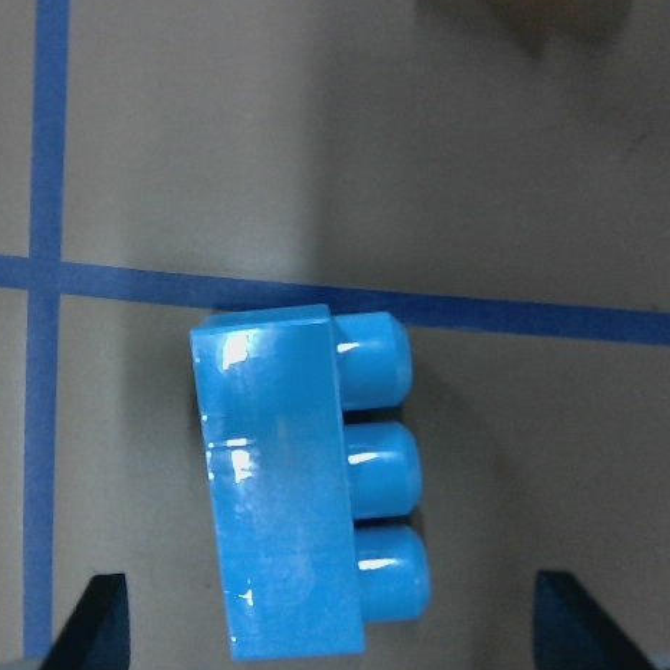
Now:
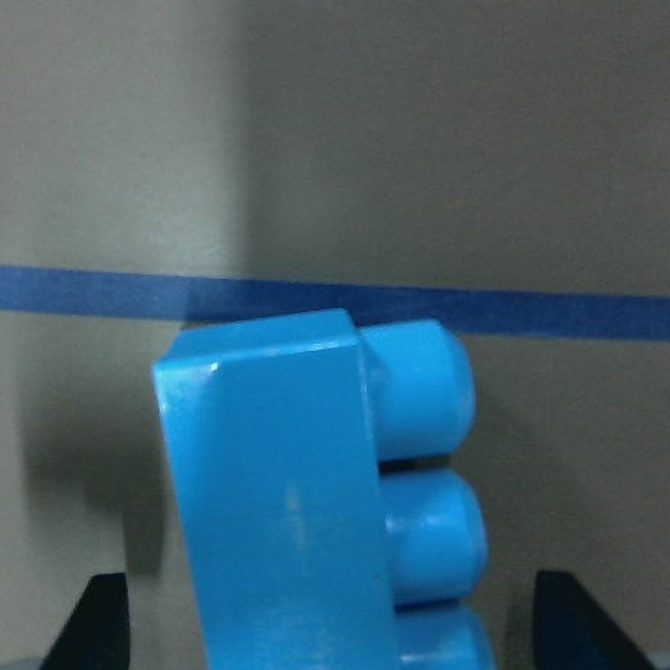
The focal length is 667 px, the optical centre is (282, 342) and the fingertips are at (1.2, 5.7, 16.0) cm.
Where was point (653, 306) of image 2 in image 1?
[551, 311]
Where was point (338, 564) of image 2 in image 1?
[313, 480]
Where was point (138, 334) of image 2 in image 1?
[180, 317]
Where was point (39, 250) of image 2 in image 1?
[112, 254]
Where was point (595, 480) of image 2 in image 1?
[511, 440]
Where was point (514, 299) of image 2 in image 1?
[449, 301]
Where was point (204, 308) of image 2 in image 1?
[227, 300]
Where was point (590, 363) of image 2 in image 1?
[506, 350]
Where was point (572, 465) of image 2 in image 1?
[493, 427]
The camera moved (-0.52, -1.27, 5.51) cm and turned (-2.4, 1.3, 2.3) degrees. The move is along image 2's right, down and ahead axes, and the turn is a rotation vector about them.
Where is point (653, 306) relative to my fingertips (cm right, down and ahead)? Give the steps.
In image 1: (551, 311)
Lens distortion: small
Corrected for the turn = (551, 311) rotated by (2.4, -1.3, -2.3) degrees = (532, 273)
Shift in x = 532 - 653 = -121 px
Pixels from centre = 532 - 282 = 250 px
Depth = (focal length * move right - pixels from centre * move ahead) / shift = (667 * (-0.52) - 250 * 5.51) / (-121) = (-346.84 - 1377.5) / (-121) = -1724.34 / (-121) = 14.3 cm
Right of the camera = (x - centre x) * depth / focal length = (653 - 282) * 14.3 / 667 = 8.0 cm
Down from the camera = (y - centre y) * depth / focal length = (306 - 342) * 14.3 / 667 = -0.8 cm
From the fingertips = (right, down, depth) - fingertips = (8.0, -0.8, 14.3) - (1.2, 5.7, 16.0) = (6.8, -6.5, -1.7) cm
Between the fingers? no
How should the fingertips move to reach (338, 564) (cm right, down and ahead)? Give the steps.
In image 1: (313, 480)
Lens distortion: small
Corrected for the turn = (313, 480) rotated by (2.4, -1.3, -2.3) degrees = (303, 450)
Shift in y = 450 - 564 = -114 px
Pixels from centre = 450 - 342 = 108 px
Depth = (focal length * move down - pixels from centre * move ahead) / shift = (667 * (-1.27) - 108 * 5.51) / (-114) = (-847.09 - 595.08) / (-114) = -1442.17 / (-114) = 12.7 cm
Right of the camera = (x - centre x) * depth / focal length = (338 - 282) * 12.7 / 667 = 1.1 cm
Down from the camera = (y - centre y) * depth / focal length = (564 - 342) * 12.7 / 667 = 4.2 cm
From the fingertips = (right, down, depth) - fingertips = (1.1, 4.2, 12.7) - (1.2, 5.7, 16.0) = (-0.1, -1.5, -3.3) cm
Between the fingers? no
